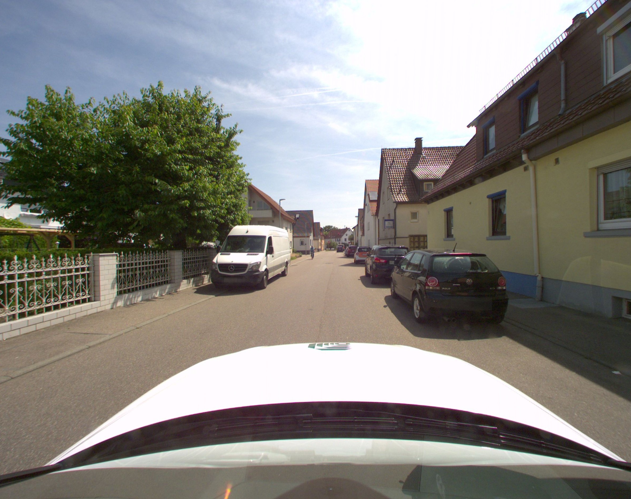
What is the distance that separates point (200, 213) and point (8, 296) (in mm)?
4718

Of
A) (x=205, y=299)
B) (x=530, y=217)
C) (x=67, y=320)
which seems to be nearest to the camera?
(x=67, y=320)

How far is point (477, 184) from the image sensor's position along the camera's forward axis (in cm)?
887

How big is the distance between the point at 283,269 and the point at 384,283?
5567 millimetres

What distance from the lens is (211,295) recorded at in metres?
8.72

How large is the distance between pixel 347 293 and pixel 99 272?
6.63 metres

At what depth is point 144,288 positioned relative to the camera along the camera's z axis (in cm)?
900

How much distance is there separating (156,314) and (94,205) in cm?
411

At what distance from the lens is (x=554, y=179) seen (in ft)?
18.7

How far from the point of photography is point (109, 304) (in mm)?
6718

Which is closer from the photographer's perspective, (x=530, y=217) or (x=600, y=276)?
(x=600, y=276)

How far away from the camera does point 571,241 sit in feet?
17.5

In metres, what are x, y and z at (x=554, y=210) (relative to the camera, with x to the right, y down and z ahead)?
(5.54, -0.89, 5.72)

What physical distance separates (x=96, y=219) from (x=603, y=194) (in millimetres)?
14106

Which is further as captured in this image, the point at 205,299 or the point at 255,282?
the point at 255,282

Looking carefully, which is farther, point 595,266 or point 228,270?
point 228,270

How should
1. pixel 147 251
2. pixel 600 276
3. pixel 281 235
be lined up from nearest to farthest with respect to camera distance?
pixel 600 276 → pixel 147 251 → pixel 281 235

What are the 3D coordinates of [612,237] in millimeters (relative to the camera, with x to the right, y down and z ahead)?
(5463, -227, 4503)

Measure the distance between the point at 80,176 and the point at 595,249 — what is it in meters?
12.5

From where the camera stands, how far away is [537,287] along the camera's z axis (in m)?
6.18

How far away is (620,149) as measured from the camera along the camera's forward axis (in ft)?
14.1

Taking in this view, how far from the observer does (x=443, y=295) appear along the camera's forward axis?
4.57 metres

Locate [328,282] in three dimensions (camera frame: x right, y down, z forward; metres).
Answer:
(0.58, 1.40, 10.92)
